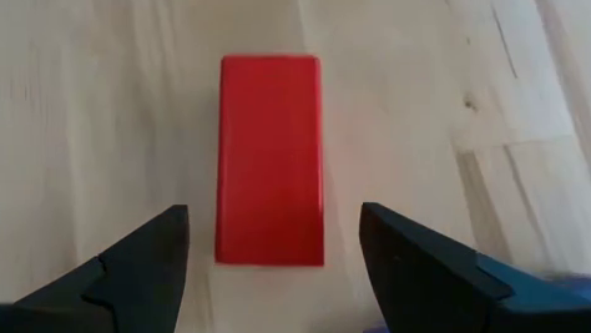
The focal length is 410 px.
<question>Along the hand's own axes, what displacement gets it to the red bar at (269, 159)?</question>
<answer>0.3 cm to the left, 1.4 cm up and 0.9 cm forward</answer>
